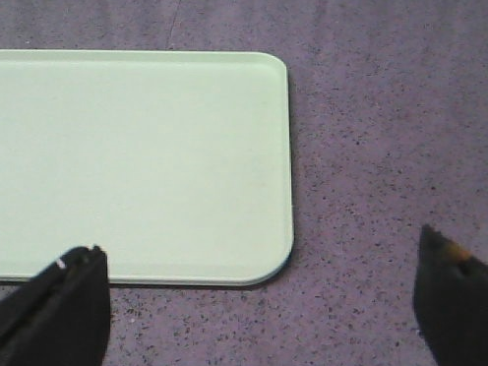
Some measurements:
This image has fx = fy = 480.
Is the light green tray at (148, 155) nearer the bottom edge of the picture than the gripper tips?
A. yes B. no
B.

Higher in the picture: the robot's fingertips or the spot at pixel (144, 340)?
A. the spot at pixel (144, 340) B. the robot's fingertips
B.

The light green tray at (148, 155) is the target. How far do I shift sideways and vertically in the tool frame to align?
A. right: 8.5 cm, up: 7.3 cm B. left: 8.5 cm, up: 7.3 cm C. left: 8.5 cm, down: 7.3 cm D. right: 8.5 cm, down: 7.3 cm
C.

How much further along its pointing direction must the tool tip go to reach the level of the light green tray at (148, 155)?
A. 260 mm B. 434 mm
A.

